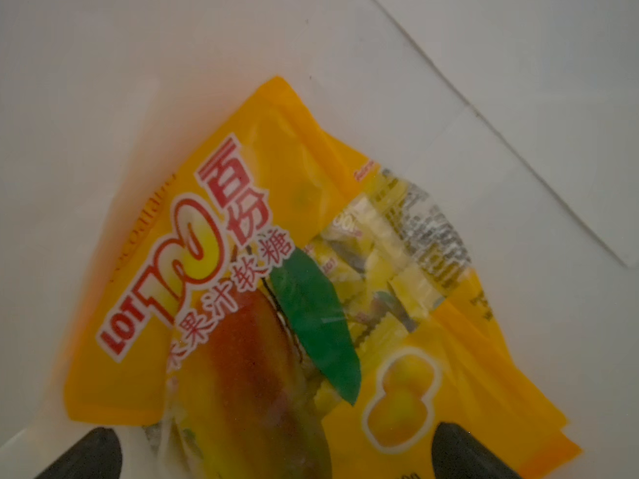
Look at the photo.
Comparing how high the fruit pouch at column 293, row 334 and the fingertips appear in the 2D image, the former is higher.
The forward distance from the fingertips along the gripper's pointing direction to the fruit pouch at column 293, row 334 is 29 mm.
